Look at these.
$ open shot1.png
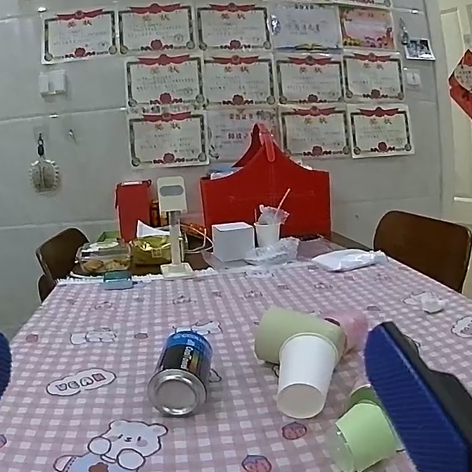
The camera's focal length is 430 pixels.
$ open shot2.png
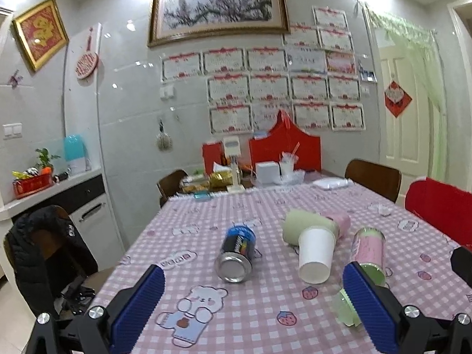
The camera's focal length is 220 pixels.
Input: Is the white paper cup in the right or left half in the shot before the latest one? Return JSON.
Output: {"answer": "right"}
